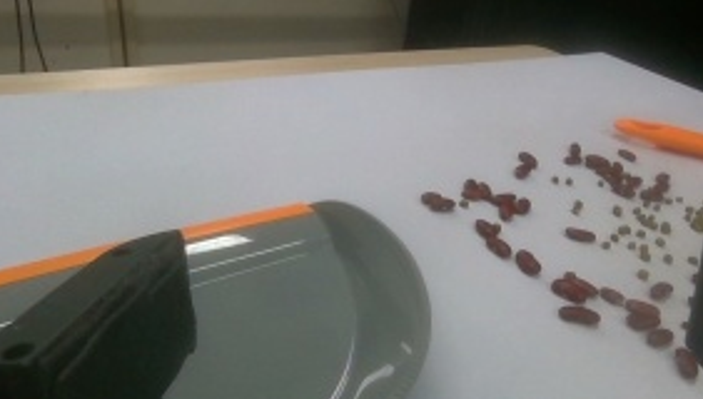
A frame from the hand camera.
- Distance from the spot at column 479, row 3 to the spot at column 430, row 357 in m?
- 1.485 m.
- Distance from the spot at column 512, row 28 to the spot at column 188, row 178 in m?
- 1.385 m.
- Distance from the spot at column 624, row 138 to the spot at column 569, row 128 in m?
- 0.046 m.
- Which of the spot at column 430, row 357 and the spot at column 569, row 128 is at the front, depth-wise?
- The spot at column 430, row 357.
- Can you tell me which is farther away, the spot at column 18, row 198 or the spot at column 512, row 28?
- The spot at column 512, row 28.
